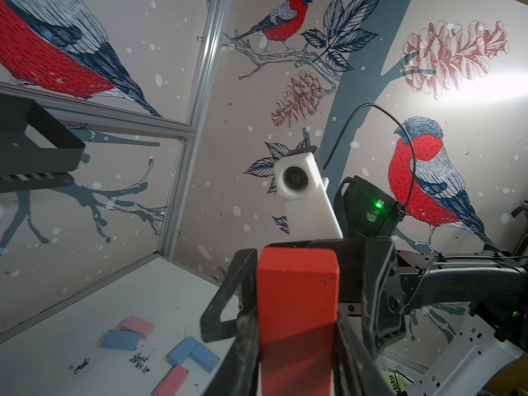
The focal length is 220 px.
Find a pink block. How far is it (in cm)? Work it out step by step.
Pixel: (135, 325)
Edges: (123, 321), (151, 333)
Span in pixels = √((151 - 123)² + (333 - 321)²) = 30 px
Actual span ≈ 6.8 cm
Distance from the camera = focal length · actual span / span in pixels = 220 · 6.8 / 30 = 49.9 cm
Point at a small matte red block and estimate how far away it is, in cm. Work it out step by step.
Pixel: (298, 274)
Edges: (259, 321), (335, 321)
Span in pixels = 335 - 259 = 76 px
Actual span ≈ 2.7 cm
Distance from the camera = focal length · actual span / span in pixels = 220 · 2.7 / 76 = 7.8 cm
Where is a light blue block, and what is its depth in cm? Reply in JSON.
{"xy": [179, 355], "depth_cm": 47.1}
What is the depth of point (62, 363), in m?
0.403
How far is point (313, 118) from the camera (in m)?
0.624
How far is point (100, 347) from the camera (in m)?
0.447
